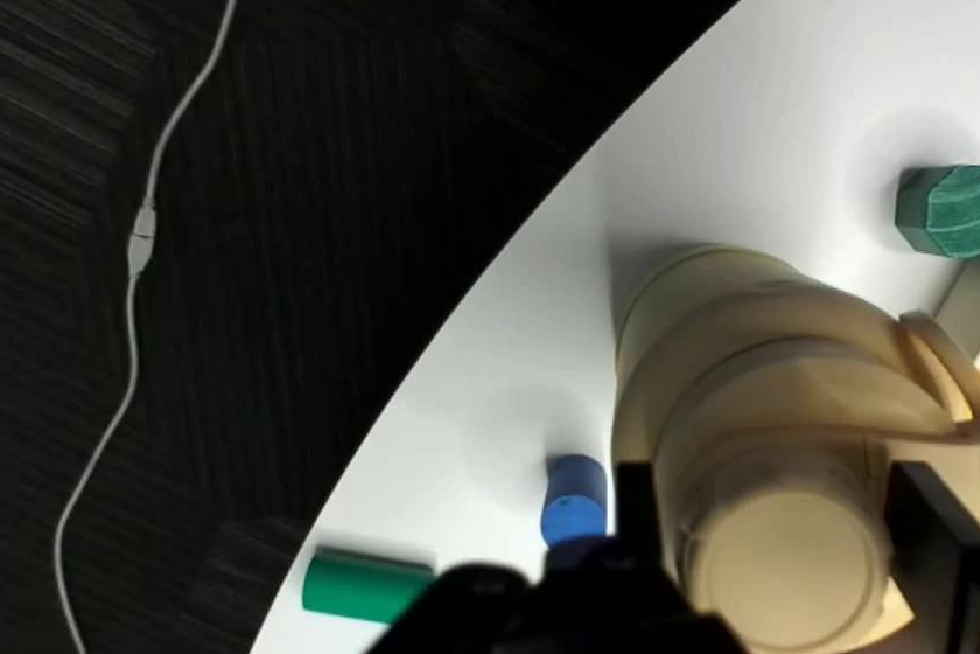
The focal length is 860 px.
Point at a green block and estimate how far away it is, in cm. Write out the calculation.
Location: (957, 211)
Edge pixels: (952, 258), (957, 165)
Apparent size = √((957 - 952)² + (258 - 165)²) = 93 px
Actual size ≈ 3.9 cm
Depth = focal length × actual size / apparent size = 860 × 3.9 / 93 = 36.1 cm
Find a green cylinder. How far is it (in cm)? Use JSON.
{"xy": [364, 584], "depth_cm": 42.2}
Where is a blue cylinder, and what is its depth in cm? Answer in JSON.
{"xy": [574, 498], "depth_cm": 37.4}
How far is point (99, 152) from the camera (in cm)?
112.2
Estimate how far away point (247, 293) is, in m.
1.178
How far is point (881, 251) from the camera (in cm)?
40.6
